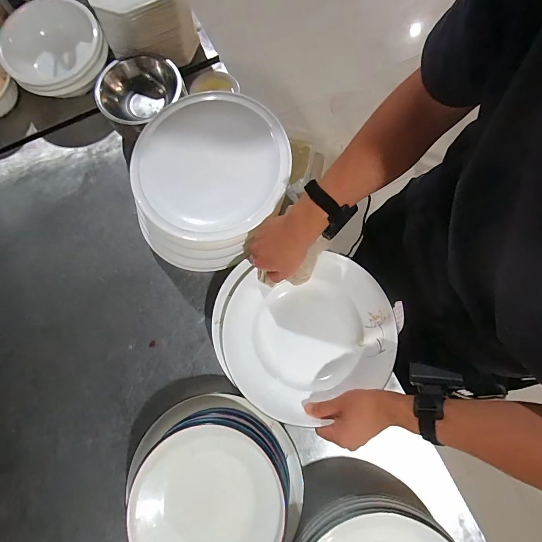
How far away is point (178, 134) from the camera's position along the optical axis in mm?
628

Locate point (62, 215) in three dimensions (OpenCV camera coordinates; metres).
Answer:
(-0.483, -0.131, 0.753)

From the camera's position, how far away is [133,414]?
2.147 feet

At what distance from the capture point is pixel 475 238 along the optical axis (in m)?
0.350

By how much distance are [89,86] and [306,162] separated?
1.025 m

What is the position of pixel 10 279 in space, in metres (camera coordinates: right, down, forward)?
(-0.576, 0.017, 0.726)

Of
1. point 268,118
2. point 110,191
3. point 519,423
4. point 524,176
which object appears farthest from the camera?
point 110,191

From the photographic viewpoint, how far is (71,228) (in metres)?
0.752

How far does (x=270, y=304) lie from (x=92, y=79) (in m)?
0.664

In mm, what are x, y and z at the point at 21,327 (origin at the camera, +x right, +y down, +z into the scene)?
(-531, 117, 704)

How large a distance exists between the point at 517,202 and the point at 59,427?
82.0 centimetres

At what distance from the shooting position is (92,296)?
2.397ft

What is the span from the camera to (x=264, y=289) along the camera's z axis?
62.5 cm

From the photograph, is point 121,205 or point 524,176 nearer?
point 524,176

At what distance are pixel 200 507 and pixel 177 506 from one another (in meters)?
0.036

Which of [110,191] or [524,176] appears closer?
[524,176]

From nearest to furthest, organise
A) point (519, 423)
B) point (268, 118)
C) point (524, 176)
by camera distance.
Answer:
1. point (524, 176)
2. point (519, 423)
3. point (268, 118)

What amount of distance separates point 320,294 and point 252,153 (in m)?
0.299

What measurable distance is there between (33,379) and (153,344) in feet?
0.796

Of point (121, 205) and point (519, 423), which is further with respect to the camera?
point (121, 205)

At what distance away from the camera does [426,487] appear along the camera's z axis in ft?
2.137

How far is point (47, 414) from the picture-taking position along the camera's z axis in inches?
25.86

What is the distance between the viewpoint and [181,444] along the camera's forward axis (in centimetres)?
53.3
